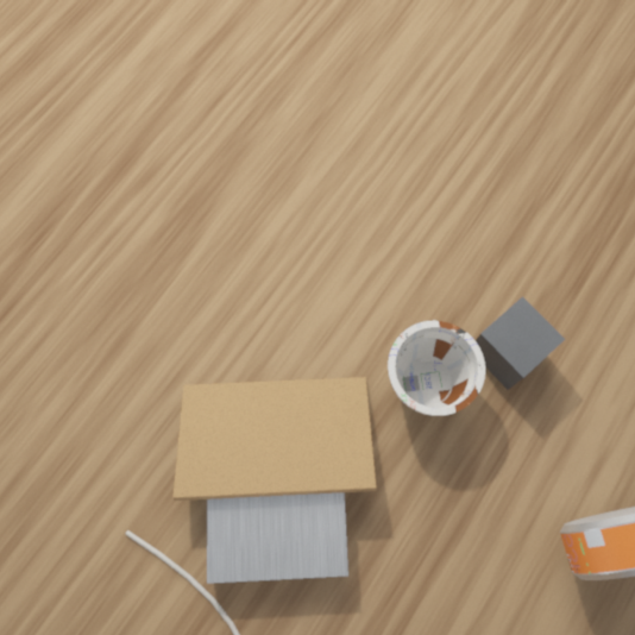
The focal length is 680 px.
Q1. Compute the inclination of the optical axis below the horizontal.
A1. About 72°

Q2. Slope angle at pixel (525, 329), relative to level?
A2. About 0°

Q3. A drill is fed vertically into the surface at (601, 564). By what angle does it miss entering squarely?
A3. About 53°

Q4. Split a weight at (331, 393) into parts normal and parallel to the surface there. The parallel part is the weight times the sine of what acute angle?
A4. About 19°

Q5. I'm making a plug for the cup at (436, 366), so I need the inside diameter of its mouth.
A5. About 58 millimeters

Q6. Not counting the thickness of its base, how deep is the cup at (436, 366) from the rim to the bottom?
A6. About 45 millimeters

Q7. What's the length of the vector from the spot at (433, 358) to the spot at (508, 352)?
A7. About 60 millimeters

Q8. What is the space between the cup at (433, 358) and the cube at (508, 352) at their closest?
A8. About 11 millimeters

